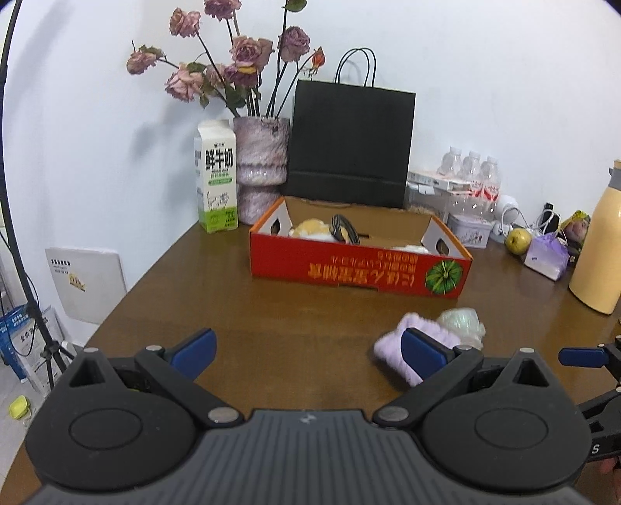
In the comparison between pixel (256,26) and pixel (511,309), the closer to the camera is pixel (511,309).
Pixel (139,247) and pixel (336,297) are 693 millimetres apart.
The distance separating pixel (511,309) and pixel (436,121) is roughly 497 millimetres.
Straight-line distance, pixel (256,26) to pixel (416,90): 428 millimetres.
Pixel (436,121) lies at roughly 629 millimetres from the camera.
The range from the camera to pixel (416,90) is 598 millimetres.
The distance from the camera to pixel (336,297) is 397 millimetres.
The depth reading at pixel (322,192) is 605 millimetres.
